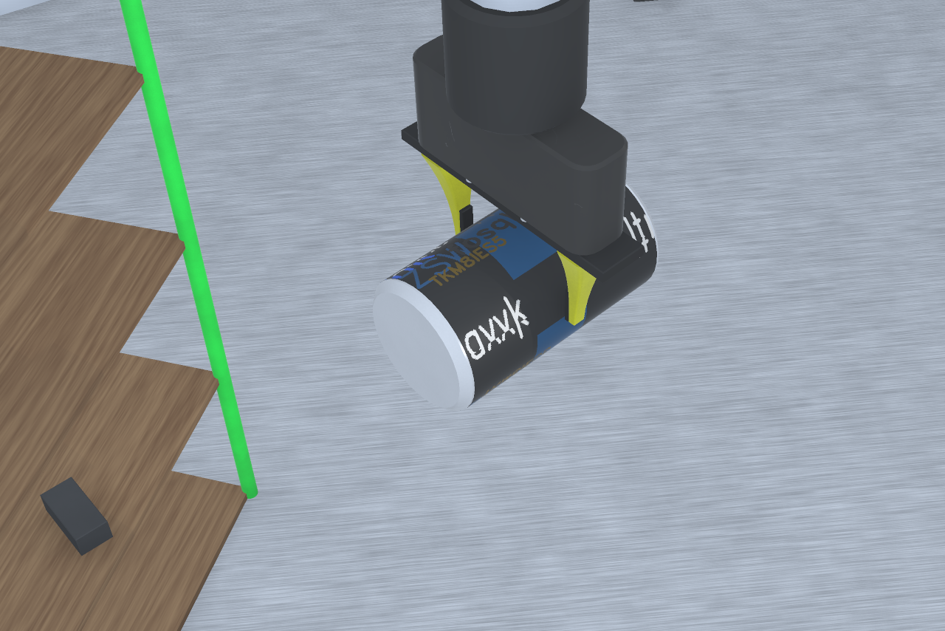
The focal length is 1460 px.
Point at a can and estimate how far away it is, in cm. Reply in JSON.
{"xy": [491, 305], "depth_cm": 61.6}
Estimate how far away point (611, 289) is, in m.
0.655
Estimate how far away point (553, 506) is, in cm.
164.0
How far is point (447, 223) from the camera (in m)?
1.985
